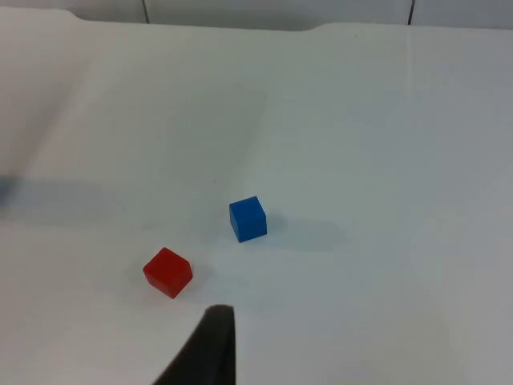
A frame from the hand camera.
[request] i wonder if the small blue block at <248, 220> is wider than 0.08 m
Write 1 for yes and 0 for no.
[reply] 0
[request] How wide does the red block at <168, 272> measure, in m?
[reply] 0.038 m
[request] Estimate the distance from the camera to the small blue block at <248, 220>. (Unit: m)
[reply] 0.461 m
